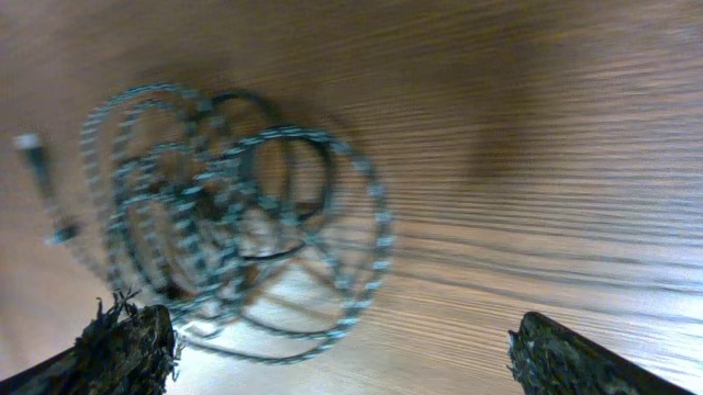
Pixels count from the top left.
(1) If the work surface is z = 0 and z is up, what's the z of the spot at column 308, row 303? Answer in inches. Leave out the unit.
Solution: 0.0
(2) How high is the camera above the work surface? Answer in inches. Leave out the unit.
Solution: 5.4
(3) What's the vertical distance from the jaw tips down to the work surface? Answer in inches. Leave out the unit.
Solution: 2.7
